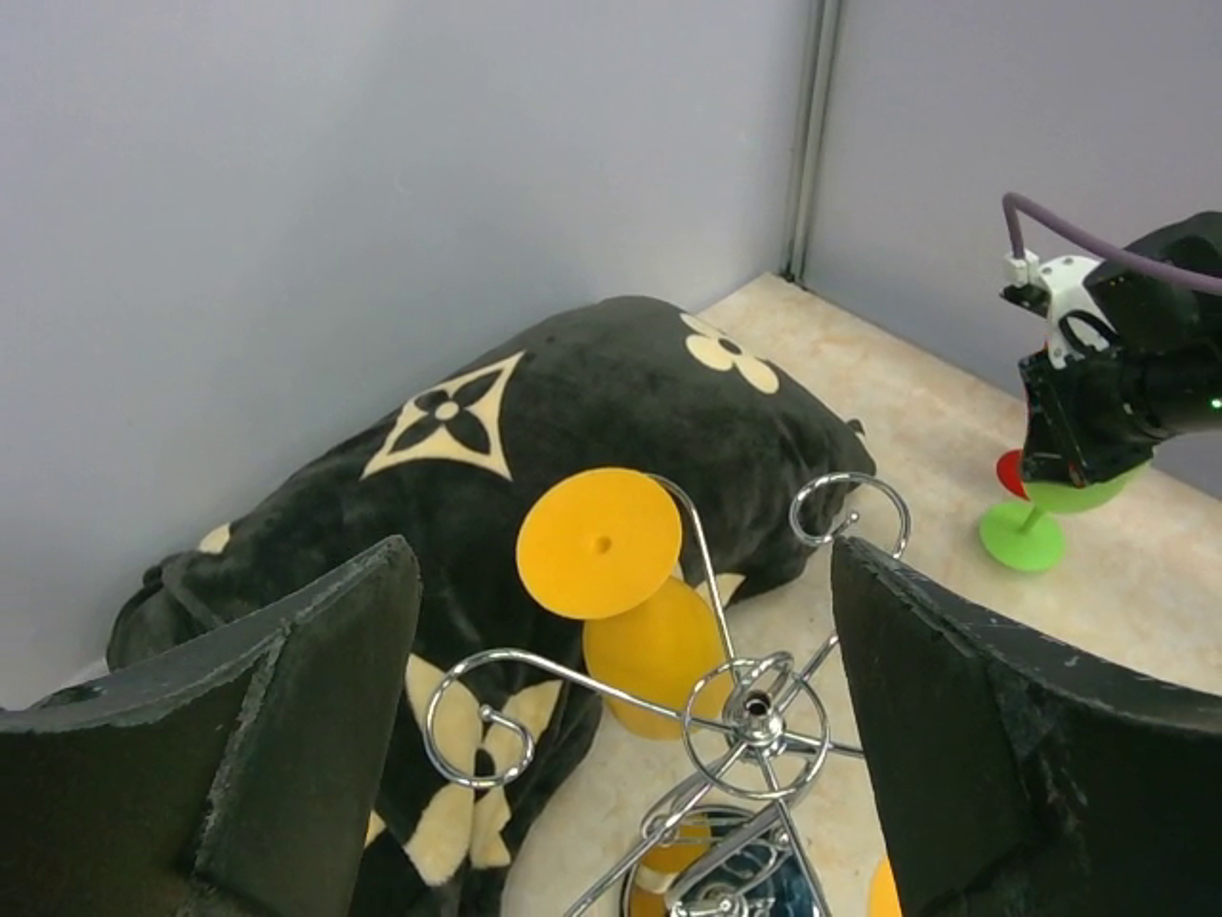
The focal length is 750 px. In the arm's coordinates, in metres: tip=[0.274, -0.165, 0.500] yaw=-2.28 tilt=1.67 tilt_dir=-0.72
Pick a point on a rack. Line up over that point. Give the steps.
Rack: at (753, 702)
Going straight down, the gripper lands: below the image
Gap right in the image ≈ 0.036 m
Gap up in the image ≈ 0.044 m
Image right, in the arm's axes = (cos(yaw), sin(yaw)) = (cos(-2.28), sin(-2.28)) = (-0.651, -0.759)
Image up, in the arm's axes = (-sin(yaw), cos(yaw)) = (0.759, -0.651)
Move = gap right × image right + gap up × image up = 0.036 × (-0.651, -0.759) + 0.044 × (0.759, -0.651) = (0.010, -0.056) m
Goal = tip + move = (0.274, -0.165) + (0.010, -0.056) = (0.284, -0.221) m
Distance to move = √(0.010² + (-0.056)²) = 0.057 m
Lined up to begin with (within 0.02 m)? 0.057 ≥ 0.02, so no
